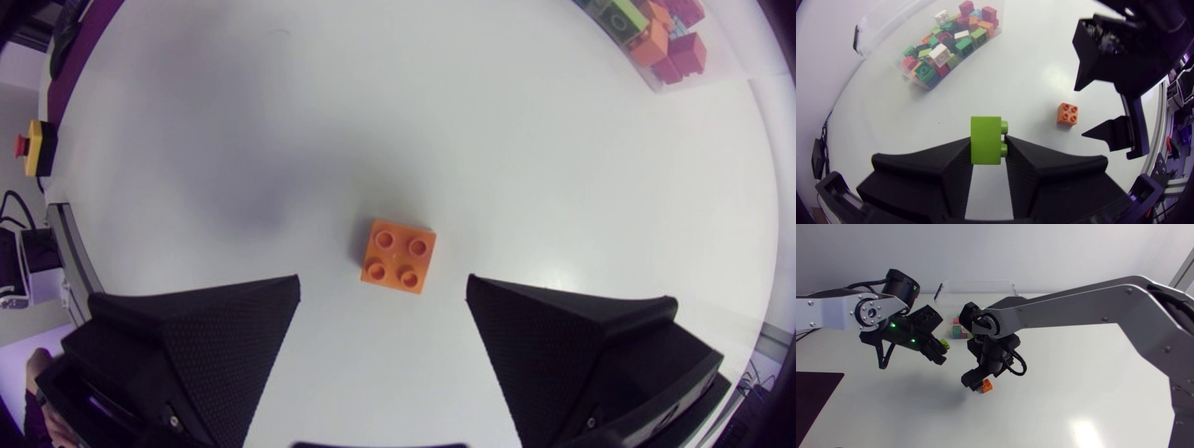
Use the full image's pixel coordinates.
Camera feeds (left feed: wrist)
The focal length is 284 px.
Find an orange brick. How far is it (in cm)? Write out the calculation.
Position in the image: (398, 253)
Endpoints: (364, 248), (429, 262)
Size in the image = √((429 - 364)² + (262 - 248)²) = 66 px
Real size ≈ 3.3 cm
Depth = focal length × real size / size in the image = 284 × 3.3 / 66 = 14.2 cm
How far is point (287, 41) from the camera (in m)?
0.16
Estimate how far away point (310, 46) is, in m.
0.15
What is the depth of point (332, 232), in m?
0.16
